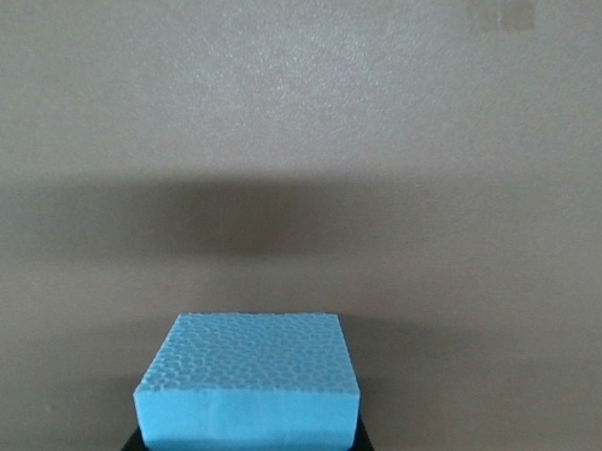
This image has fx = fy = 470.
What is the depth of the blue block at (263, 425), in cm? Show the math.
True size ≈ 5.8 cm
Opposite edges: (140, 425), (355, 425)
Size in pixels = 355 - 140 = 215 px
Distance from the camera = focal length · true size / size in pixels = 470 · 5.8 / 215 = 12.7 cm
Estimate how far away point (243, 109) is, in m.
0.159
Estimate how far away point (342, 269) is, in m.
0.173
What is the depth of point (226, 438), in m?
0.127
